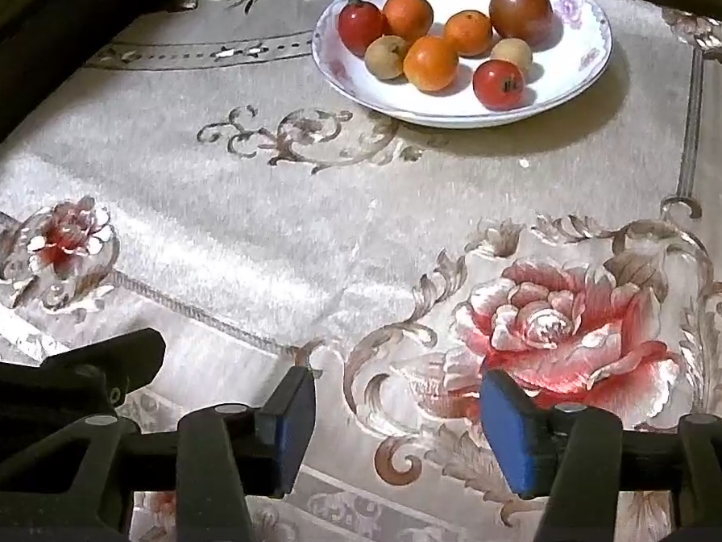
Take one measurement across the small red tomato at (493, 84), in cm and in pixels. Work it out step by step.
True span ≈ 2.9 cm
Edge pixels: (472, 84), (524, 84)
Apparent span = 524 - 472 = 52 px
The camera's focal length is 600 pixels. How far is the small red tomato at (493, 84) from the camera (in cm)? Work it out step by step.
Depth = focal length * true span / apparent span = 600 * 2.9 / 52 = 33.5 cm
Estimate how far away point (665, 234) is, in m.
0.27
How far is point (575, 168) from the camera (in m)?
0.31
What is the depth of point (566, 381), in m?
0.23
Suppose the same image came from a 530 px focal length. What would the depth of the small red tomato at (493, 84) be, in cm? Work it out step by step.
Depth = focal length * true span / apparent span = 530 * 2.9 / 52 = 29.6 cm
